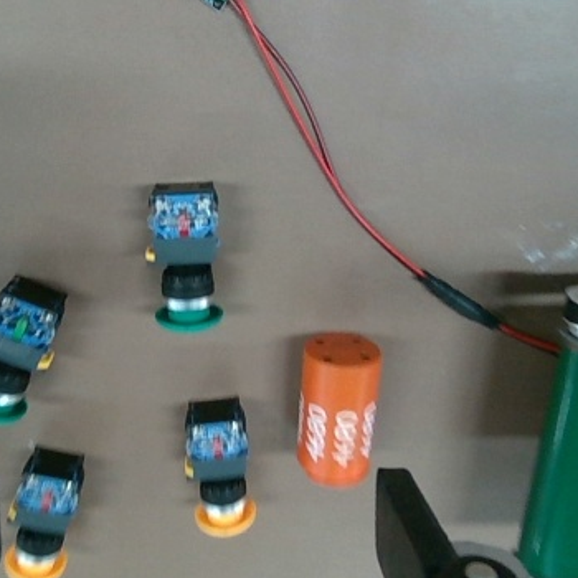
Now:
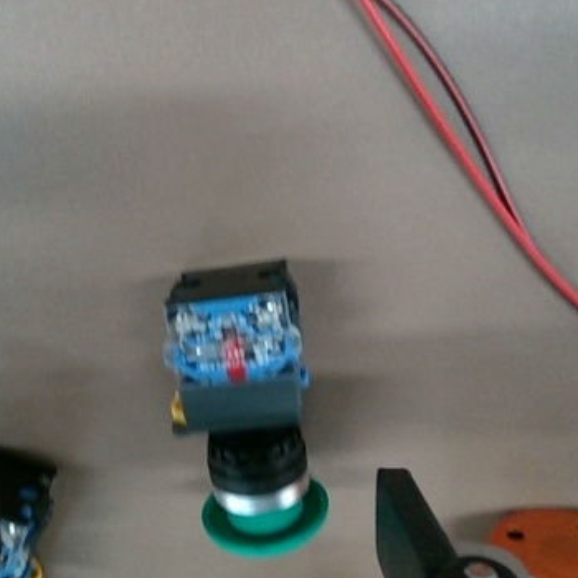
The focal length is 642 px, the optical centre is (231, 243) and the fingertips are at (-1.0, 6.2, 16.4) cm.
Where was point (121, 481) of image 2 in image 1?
[104, 304]
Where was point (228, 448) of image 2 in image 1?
[174, 274]
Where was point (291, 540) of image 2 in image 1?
[203, 326]
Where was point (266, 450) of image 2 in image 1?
[194, 276]
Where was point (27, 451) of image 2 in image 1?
[49, 283]
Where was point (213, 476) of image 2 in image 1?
[164, 290]
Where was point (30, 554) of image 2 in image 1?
[54, 335]
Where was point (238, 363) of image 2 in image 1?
[185, 228]
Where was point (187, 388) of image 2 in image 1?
[157, 240]
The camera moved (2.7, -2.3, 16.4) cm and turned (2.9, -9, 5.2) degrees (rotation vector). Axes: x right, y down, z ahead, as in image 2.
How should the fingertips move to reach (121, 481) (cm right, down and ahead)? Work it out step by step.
Match in image 1: (104, 304)
Lens distortion: small
Corrected for the turn = (104, 304) rotated by (-2.9, 9, -5.2) degrees = (213, 342)
Parallax in y = 342 − 481 = -139 px
Pixels from centre = 342 − 243 = 99 px
Depth = (focal length × move down − pixels from centre × move ahead) ÷ parallax = (642 × (-2.3) − 99 × 16.4) ÷ (-139) = (-1476.6 − 1623.6) ÷ (-139) = -3100.2 ÷ (-139) = 22.3 cm
Right of the camera = (x − centre x) × depth ÷ focal length = (121 − 231) × 22.3 ÷ 642 = -3.8 cm
Down from the camera = (y − centre y) × depth ÷ focal length = (481 − 243) × 22.3 ÷ 642 = 8.3 cm
From the fingertips = (right, down, depth) − fingertips = (-3.8, 8.3, 22.3) − (-1.0, 6.2, 16.4) = (-2.8, 2.1, 5.9) cm
Between the fingers? no
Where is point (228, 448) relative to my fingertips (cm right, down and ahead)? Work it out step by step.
Match in image 1: (174, 274)
Lens distortion: small
Corrected for the turn = (174, 274) rotated by (-2.9, 9, -5.2) degrees = (279, 307)
Parallax in y = 307 − 448 = -141 px
Pixels from centre = 307 − 243 = 64 px
Depth = (focal length × move down − pixels from centre × move ahead) ÷ parallax = (642 × (-2.3) − 64 × 16.4) ÷ (-141) = (-1476.6 − 1049.6) ÷ (-141) = -2526.2 ÷ (-141) = 17.9 cm
Right of the camera = (x − centre x) × depth ÷ focal length = (228 − 231) × 17.9 ÷ 642 = -0.1 cm
Down from the camera = (y − centre y) × depth ÷ focal length = (448 − 243) × 17.9 ÷ 642 = 5.7 cm
From the fingertips = (right, down, depth) − fingertips = (-0.1, 5.7, 17.9) − (-1.0, 6.2, 16.4) = (0.9, -0.5, 1.5) cm
Between the fingers? no
